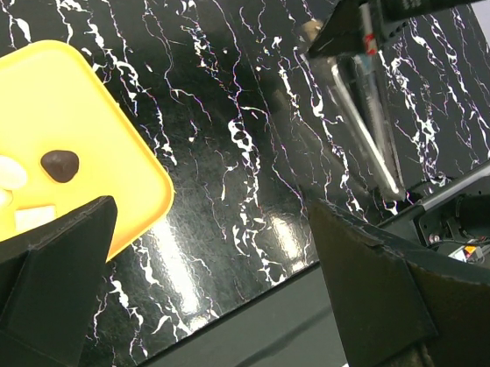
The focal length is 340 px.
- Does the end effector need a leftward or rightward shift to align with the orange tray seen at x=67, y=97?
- Left.
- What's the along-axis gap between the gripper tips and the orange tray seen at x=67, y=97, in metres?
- 0.197 m.
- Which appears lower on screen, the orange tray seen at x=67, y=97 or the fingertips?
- The fingertips.
